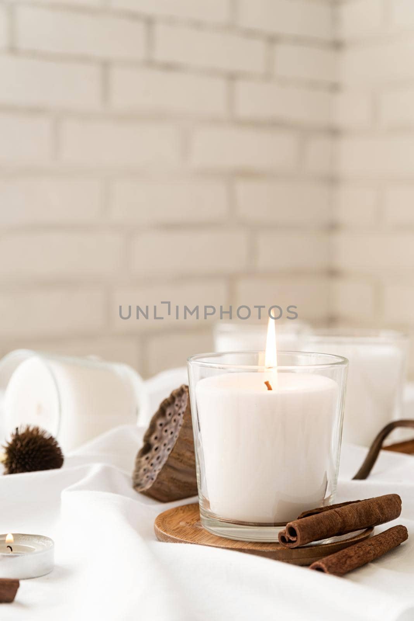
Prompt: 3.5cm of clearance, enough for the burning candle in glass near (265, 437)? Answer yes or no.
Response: no

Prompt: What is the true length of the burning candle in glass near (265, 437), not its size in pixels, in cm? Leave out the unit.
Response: 10.1

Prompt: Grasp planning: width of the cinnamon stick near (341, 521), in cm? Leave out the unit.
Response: 1.2

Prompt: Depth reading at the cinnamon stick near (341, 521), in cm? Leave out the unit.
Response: 51.7

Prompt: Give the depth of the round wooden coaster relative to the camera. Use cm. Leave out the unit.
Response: 54.0

